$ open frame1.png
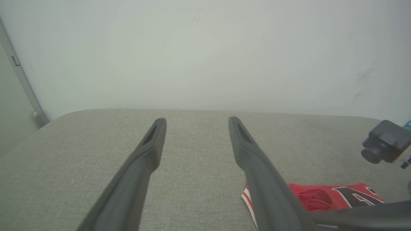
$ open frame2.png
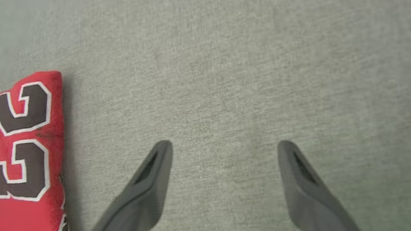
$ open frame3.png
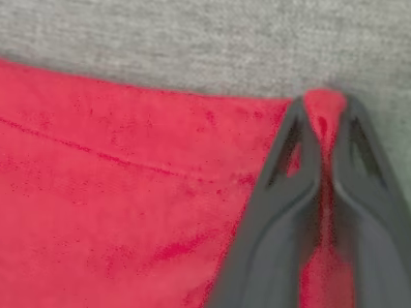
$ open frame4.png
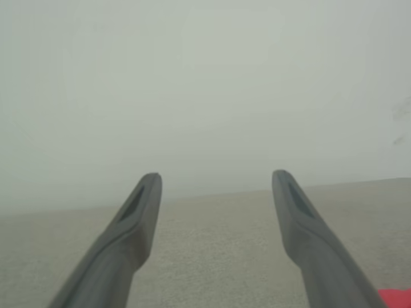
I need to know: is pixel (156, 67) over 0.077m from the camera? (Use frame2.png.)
Yes
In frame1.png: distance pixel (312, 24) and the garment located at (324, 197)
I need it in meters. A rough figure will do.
0.59
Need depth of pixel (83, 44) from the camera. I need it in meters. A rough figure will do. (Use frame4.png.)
0.51
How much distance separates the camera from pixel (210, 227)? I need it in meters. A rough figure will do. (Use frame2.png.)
0.15
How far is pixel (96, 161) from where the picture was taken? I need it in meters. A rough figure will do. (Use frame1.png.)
0.29
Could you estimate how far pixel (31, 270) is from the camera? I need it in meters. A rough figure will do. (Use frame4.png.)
0.31
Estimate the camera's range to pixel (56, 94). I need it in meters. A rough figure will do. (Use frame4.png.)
0.53
